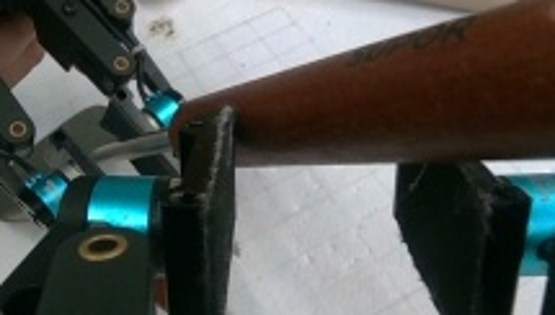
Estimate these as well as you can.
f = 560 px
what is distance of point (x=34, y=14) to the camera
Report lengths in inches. Around 8.0 in.
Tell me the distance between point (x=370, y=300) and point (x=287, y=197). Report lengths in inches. Around 2.5 in.
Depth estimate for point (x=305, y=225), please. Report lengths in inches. Around 10.2 in.
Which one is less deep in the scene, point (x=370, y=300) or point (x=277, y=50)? Point (x=370, y=300).
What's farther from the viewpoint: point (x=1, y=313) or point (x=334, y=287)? Point (x=334, y=287).
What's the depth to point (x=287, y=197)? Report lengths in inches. Around 10.6 in.
